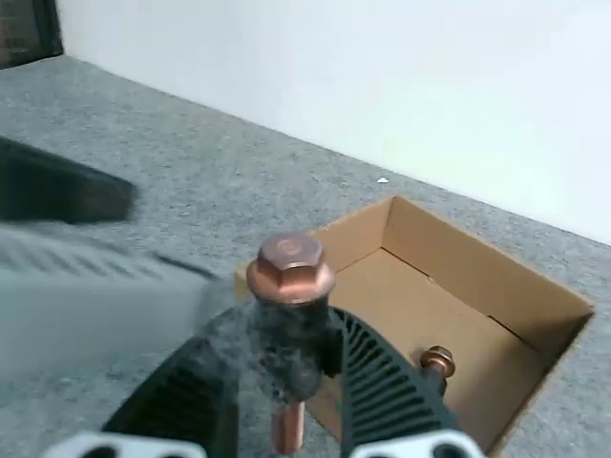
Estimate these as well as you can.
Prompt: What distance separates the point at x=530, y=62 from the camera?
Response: Maybe 37.3cm.

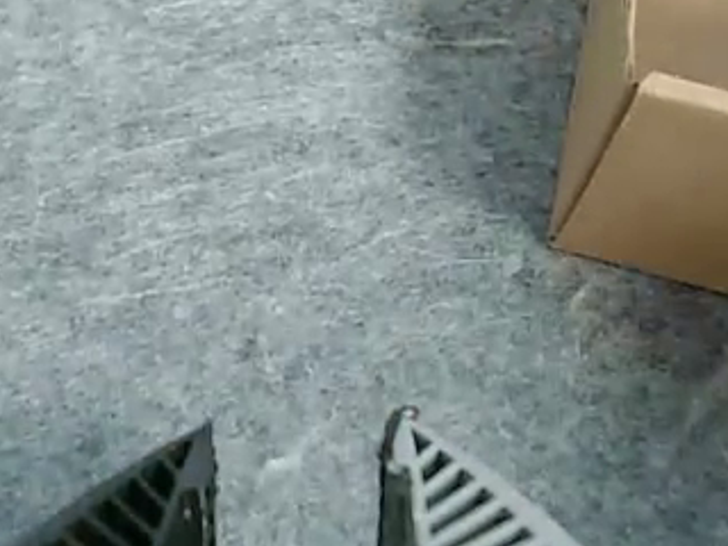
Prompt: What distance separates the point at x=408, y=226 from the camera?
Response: Maybe 21.7cm.

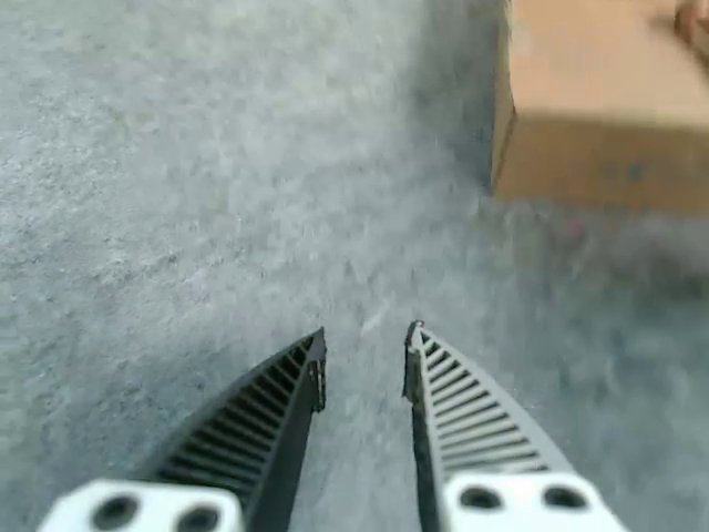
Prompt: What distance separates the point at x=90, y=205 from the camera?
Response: Maybe 22.6cm.

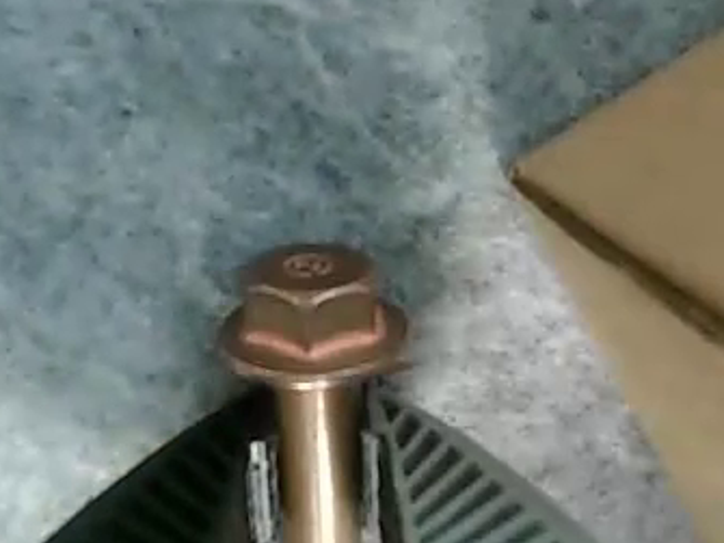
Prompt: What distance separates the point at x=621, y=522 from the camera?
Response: Maybe 13.2cm.

